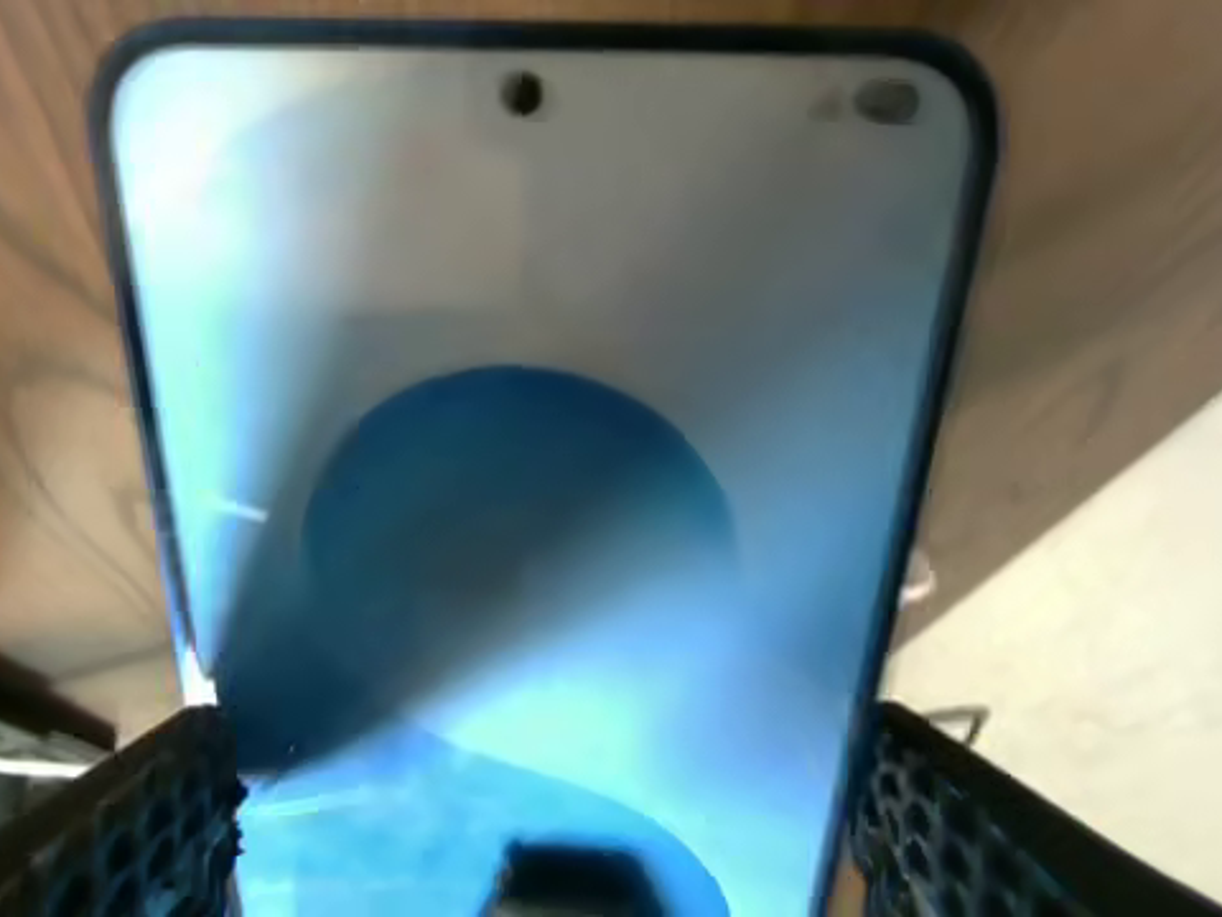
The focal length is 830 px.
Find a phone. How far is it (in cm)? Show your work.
Pixel: (540, 266)
Edge pixels: (149, 465), (923, 475)
Size in pixels = √((923 - 149)² + (475 - 465)²) = 774 px
Actual size ≈ 7.0 cm
Distance from the camera = focal length × actual size / size in pixels = 830 × 7.0 / 774 = 7.5 cm
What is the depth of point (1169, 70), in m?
0.249
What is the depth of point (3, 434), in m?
0.305
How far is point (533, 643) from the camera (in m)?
0.081
